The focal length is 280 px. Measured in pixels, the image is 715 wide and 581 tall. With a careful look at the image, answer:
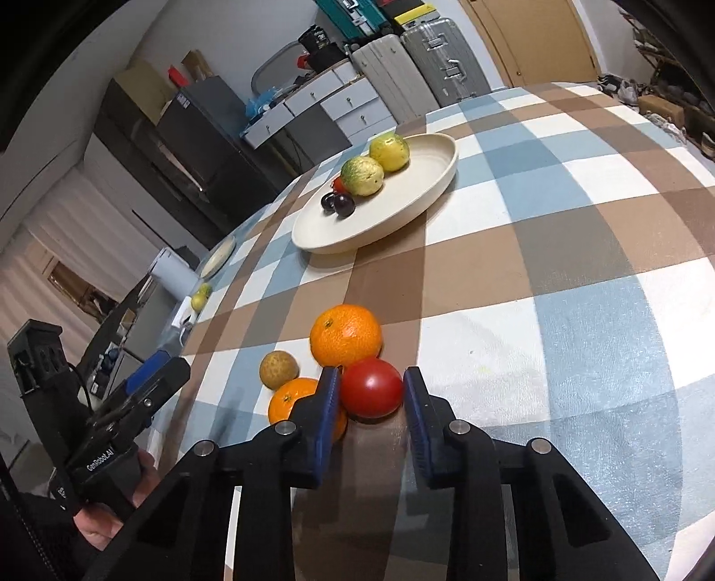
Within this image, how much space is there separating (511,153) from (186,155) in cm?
251.0

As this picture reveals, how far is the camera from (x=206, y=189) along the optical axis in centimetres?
197.3

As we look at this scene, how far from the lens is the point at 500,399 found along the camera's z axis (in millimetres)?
107

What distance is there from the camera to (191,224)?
2.385 m

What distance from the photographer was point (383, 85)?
4.020ft

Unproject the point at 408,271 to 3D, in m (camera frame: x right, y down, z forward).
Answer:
(0.026, -0.026, 0.188)

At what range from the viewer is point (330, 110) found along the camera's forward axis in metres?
1.398

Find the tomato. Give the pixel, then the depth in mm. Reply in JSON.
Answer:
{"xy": [372, 393], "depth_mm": 116}

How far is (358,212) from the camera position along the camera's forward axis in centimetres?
27.9

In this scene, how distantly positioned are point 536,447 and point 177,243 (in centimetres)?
359.0

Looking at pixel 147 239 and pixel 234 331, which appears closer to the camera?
pixel 234 331

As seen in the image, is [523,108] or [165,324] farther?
[165,324]

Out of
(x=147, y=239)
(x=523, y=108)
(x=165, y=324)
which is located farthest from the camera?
(x=147, y=239)

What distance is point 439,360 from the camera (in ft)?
0.446

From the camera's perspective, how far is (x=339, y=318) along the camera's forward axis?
0.147m

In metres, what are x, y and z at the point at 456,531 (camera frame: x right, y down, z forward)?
(0.020, 0.050, 0.045)

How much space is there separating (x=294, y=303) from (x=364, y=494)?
179 millimetres

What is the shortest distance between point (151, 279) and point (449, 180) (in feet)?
4.698
